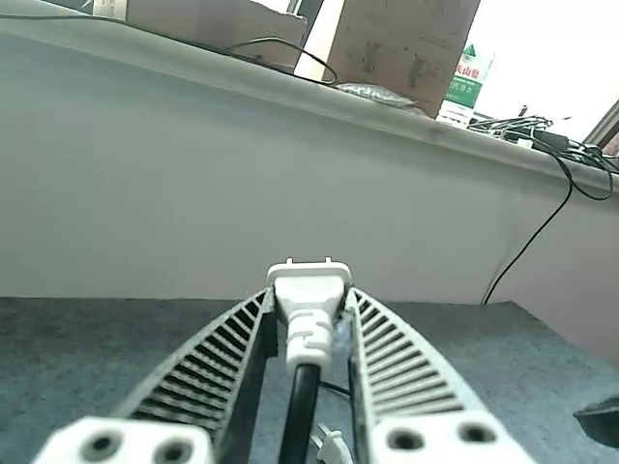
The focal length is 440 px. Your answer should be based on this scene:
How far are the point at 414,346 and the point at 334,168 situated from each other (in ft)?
1.45

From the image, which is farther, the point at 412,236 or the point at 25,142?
the point at 412,236

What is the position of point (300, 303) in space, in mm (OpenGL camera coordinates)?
(-3, -21, -130)

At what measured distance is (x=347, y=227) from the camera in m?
0.57

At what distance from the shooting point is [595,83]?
3.798 feet

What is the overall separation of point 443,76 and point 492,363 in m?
0.37

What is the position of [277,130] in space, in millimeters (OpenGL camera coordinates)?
(-36, 112, -480)

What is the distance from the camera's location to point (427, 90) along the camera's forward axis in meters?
0.56

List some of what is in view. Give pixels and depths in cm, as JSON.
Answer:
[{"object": "white two-prong plug", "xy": [307, 306], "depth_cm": 13.0}]

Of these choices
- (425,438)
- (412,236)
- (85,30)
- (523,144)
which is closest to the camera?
(425,438)

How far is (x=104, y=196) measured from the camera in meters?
0.43

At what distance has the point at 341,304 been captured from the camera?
13.5 centimetres

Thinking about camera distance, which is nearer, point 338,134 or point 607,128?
point 338,134

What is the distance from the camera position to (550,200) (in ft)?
2.34

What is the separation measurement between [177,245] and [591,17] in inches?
46.54

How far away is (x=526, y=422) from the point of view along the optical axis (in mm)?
444

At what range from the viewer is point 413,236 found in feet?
2.04

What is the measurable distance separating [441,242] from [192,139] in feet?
1.28
